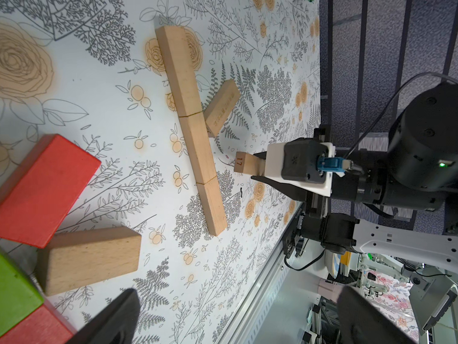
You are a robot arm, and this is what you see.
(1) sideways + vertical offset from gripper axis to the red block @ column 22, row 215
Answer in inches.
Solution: left by 4.6 inches / up by 0.8 inches
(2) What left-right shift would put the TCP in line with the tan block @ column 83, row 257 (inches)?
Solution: left by 4.1 inches
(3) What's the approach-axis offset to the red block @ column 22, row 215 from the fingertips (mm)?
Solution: 31 millimeters
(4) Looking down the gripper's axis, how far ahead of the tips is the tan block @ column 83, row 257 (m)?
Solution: 0.040 meters
